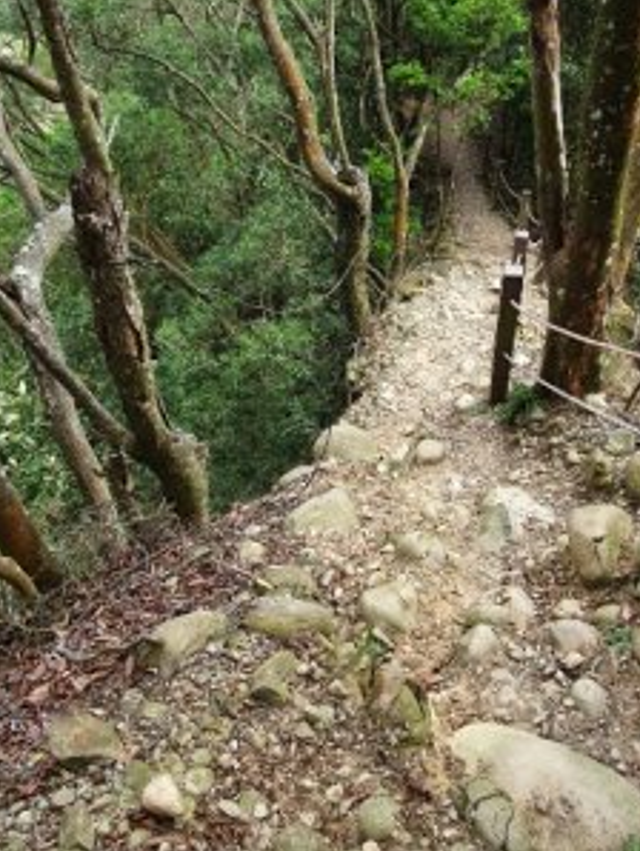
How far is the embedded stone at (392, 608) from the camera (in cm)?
293.9
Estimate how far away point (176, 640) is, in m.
2.613
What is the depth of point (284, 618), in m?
2.764
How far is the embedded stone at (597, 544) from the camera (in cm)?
306.8
